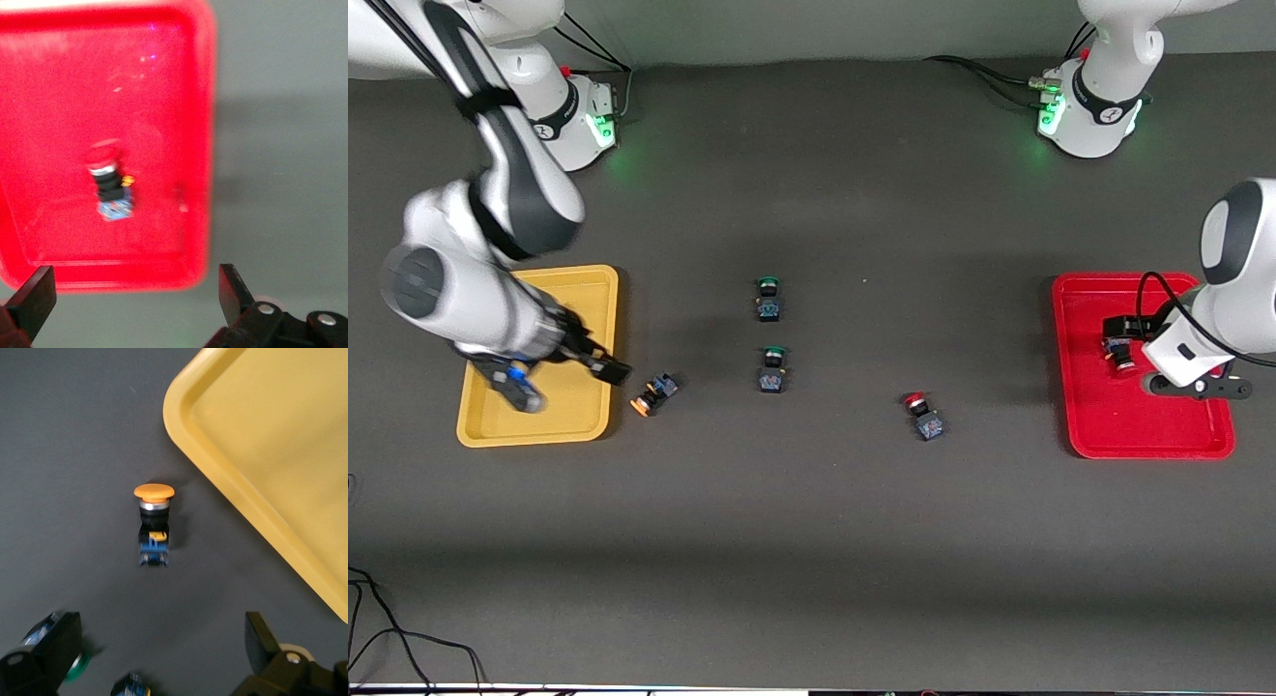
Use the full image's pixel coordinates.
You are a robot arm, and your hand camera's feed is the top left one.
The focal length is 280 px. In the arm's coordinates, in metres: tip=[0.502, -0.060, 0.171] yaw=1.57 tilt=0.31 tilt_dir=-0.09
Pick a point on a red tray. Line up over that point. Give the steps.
Red tray: pixel (131, 286)
Spot straight below the gripper: (150, 169)
Error right in the image: about -0.029 m
Error up in the image: about -0.158 m
Image right, in the arm's axes = (cos(yaw), sin(yaw)) = (cos(1.57), sin(1.57)) = (0.001, 1.000)
Image up, in the arm's axes = (-sin(yaw), cos(yaw)) = (-1.000, 0.001)
Move = error right * image right + error up * image up = -0.029 * (0.001, 1.000) + (-0.158) * (-1.000, 0.001) = (0.158, -0.029) m
New position = tip + move = (0.502, -0.060) + (0.158, -0.029) = (0.660, -0.089) m
Length of the move = sqrt(0.158^2 + (-0.029)^2) = 0.161 m
Lined up to begin with (within 0.02 m)? 0.161 >= 0.02, so no
